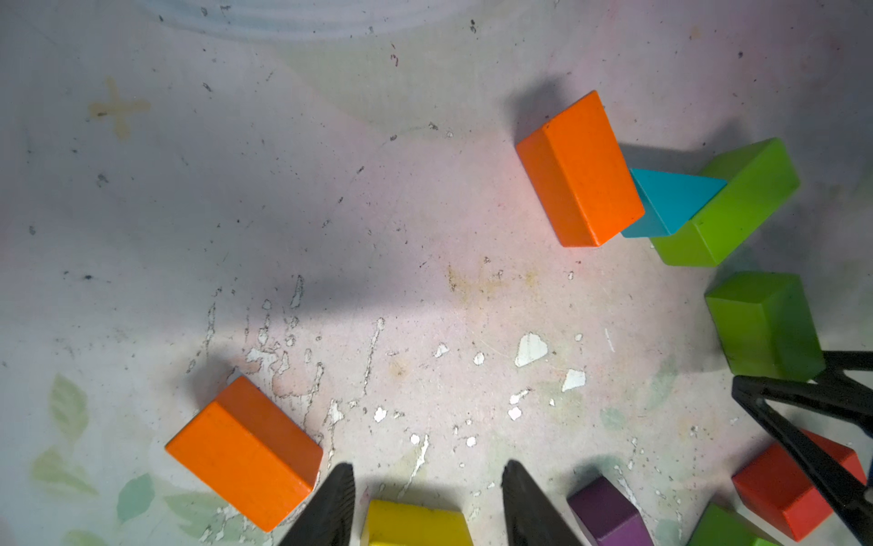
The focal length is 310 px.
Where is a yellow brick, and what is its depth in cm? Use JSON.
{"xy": [398, 524], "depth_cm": 16.6}
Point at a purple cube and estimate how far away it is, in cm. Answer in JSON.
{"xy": [614, 526], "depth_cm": 17.2}
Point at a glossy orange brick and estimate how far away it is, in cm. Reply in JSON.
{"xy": [243, 448], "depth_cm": 13.6}
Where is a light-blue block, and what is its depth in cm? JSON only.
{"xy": [674, 196], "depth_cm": 14.9}
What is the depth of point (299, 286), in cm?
15.6
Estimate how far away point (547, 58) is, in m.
0.159
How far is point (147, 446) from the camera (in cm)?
15.5
